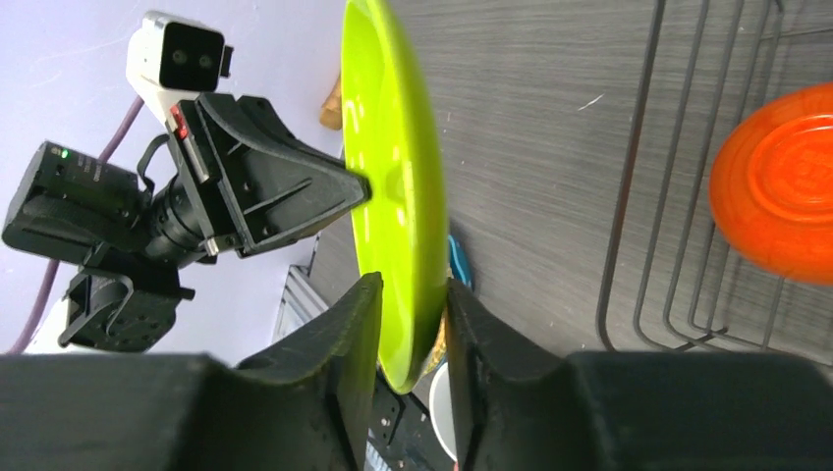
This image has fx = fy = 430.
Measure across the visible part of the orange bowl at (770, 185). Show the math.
True span ≈ 9.0 cm
Edge pixels: (771, 103), (771, 270)
Span in the image = 270 - 103 = 167 px
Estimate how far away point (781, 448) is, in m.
0.030
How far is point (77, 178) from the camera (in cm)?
26.1
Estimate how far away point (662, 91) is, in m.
0.332
